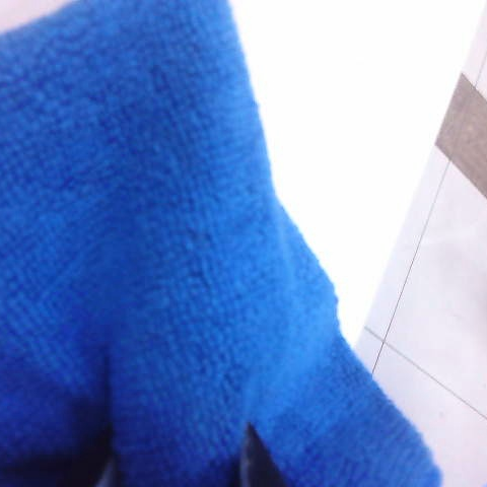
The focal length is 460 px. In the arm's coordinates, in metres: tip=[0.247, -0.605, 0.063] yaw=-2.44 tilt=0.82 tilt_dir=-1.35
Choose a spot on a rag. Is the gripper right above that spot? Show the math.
Rag: at (97, 285)
Where the gripper would land: (181, 429)
Gap right in the image ≈ -0.020 m
Gap up in the image ≈ 0.027 m
Image right, in the arm's axes = (cos(yaw), sin(yaw)) = (cos(-2.44), sin(-2.44)) = (-0.764, -0.645)
Image up, in the arm's axes = (-sin(yaw), cos(yaw)) = (0.645, -0.764)
Move = gap right * image right + gap up * image up = -0.020 * (-0.764, -0.645) + 0.027 * (0.645, -0.764) = (0.033, -0.008) m
Goal = tip + move = (0.247, -0.605) + (0.033, -0.008) = (0.280, -0.613) m
Distance to move = sqrt(0.033^2 + (-0.008)^2) = 0.034 m
Lined up (within 0.02 m)? 0.034 >= 0.02, so no
